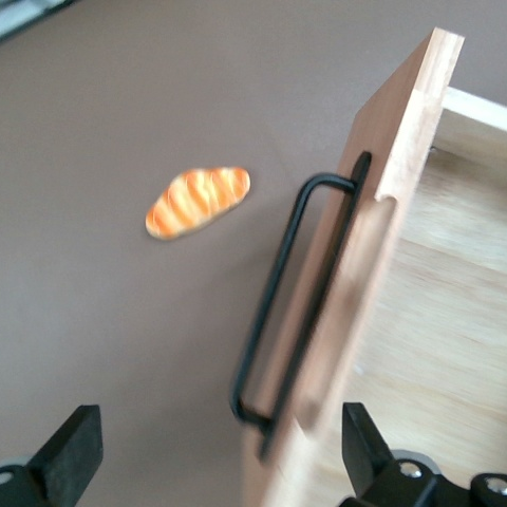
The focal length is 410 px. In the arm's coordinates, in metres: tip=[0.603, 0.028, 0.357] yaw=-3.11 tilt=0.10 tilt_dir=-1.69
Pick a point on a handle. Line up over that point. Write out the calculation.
Handle: pixel (265, 423)
Going straight down, the gripper lands at: (233, 285)
Offset right in the picture ≈ 0.022 m
Offset up in the picture ≈ -0.038 m
Picture right, in the arm's axes = (cos(yaw), sin(yaw)) = (cos(-3.11), sin(-3.11)) = (-1.000, -0.032)
Picture up, in the arm's axes = (-sin(yaw), cos(yaw)) = (0.032, -1.000)
Move = offset right × picture right + offset up × picture up = 0.022 × (-1.000, -0.032) + (-0.038) × (0.032, -1.000) = (-0.023, 0.037) m
Target = tip + move = (0.603, 0.028) + (-0.023, 0.037) = (0.580, 0.065) m
Length of the move = √((-0.023)² + 0.037²) = 0.044 m
Already lined up (within 0.02 m)? 0.044 ≥ 0.02, so no
